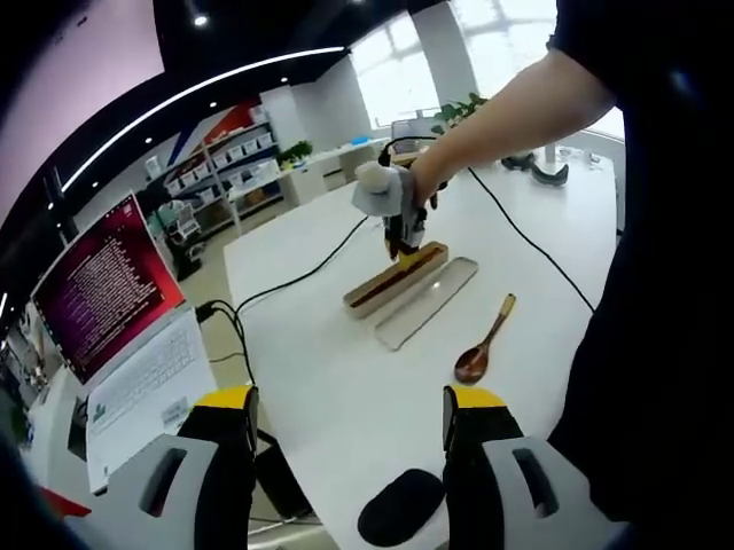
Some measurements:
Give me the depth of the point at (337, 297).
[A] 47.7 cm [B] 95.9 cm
A
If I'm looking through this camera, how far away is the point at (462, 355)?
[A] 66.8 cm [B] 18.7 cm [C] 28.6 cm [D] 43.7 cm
C
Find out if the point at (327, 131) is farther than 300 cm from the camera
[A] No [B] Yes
B
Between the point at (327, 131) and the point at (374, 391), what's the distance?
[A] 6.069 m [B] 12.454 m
A
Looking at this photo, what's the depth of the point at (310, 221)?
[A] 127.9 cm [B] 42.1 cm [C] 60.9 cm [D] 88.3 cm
D
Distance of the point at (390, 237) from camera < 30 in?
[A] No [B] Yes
B
